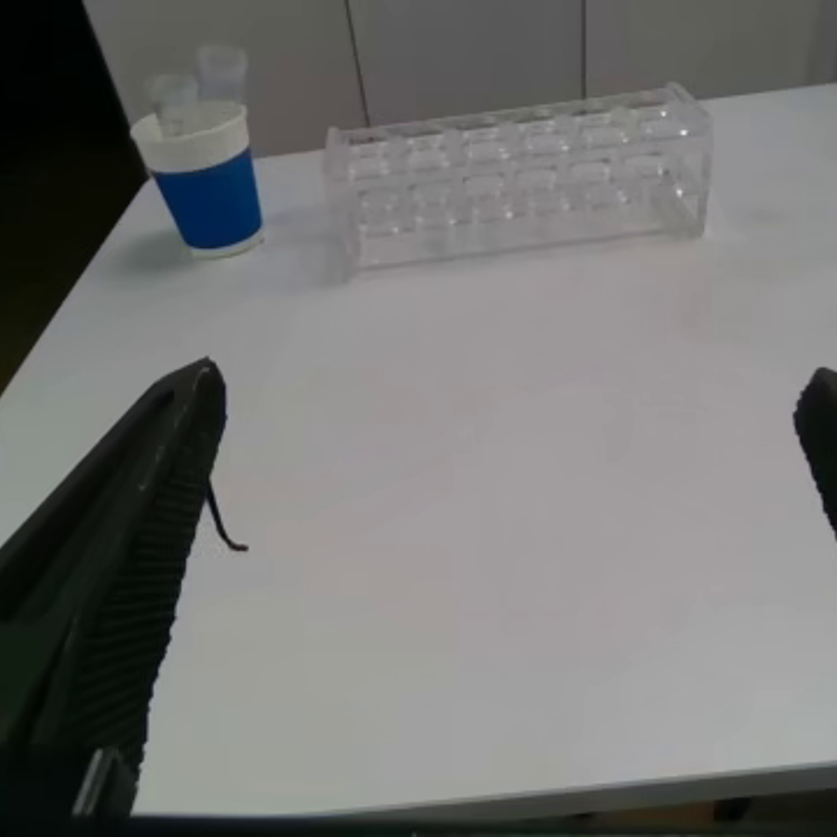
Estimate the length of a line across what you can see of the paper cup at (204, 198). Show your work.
Real size ≈ 8.7 cm
Edges: (191, 134), (217, 257)
Size in the image = √((217 − 191)² + (257 − 134)²) = 126 px
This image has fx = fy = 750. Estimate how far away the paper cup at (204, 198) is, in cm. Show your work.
Depth = focal length × real size / size in the image = 750 × 8.7 / 126 = 51.8 cm
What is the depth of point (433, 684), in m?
0.272
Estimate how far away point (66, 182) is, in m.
2.810
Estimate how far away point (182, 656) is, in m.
0.293
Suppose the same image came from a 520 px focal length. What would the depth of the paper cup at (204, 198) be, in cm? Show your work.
Depth = focal length × real size / size in the image = 520 × 8.7 / 126 = 35.9 cm
